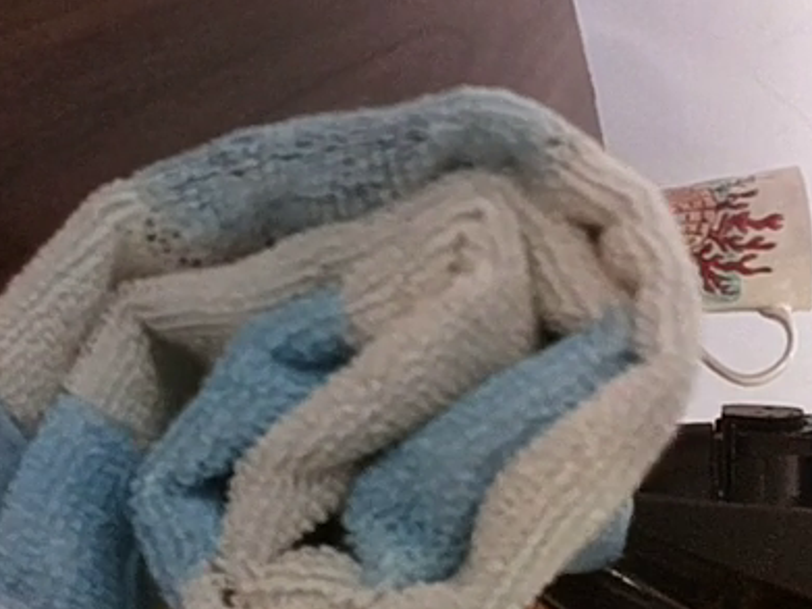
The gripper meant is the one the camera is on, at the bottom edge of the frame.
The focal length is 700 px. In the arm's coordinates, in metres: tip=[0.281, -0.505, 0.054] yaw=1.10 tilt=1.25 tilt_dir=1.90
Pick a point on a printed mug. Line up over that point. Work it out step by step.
Printed mug: at (746, 246)
Going straight down, the gripper lands at: (206, 568)
Gap right in the image ≈ 0.313 m
Gap up in the image ≈ 0.139 m
Image right, in the arm's axes = (cos(yaw), sin(yaw)) = (cos(1.10), sin(1.10)) = (0.454, 0.891)
Image up, in the arm's axes = (-sin(yaw), cos(yaw)) = (-0.891, 0.454)
Move = gap right × image right + gap up × image up = 0.313 × (0.454, 0.891) + 0.139 × (-0.891, 0.454) = (0.018, 0.342) m
Target = tip + move = (0.281, -0.505) + (0.018, 0.342) = (0.299, -0.163) m
Distance to move = √(0.018² + 0.342²) = 0.342 m
Lined up to begin with (within 0.02 m)? 0.342 ≥ 0.02, so no
